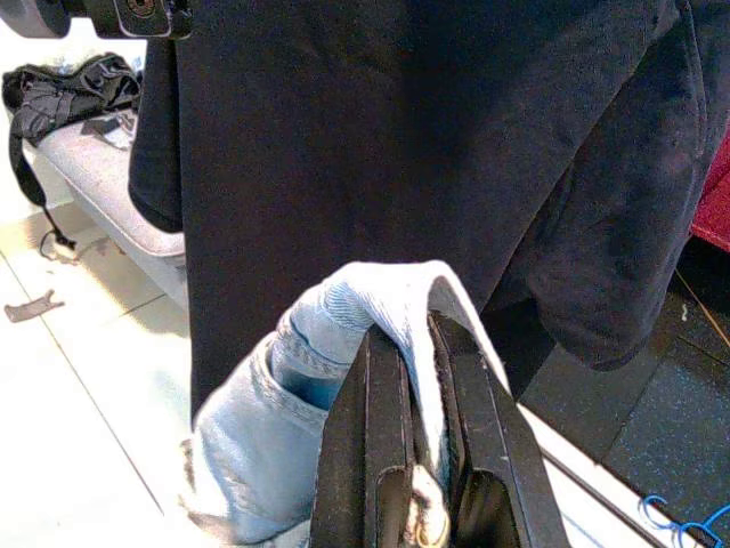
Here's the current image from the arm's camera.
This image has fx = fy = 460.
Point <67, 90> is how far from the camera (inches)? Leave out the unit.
35.3
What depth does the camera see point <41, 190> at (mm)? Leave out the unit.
1011
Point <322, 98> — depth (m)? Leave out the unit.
0.317
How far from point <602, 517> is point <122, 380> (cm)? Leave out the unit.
93.0
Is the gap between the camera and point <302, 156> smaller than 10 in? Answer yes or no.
No
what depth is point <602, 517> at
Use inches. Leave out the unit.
30.8
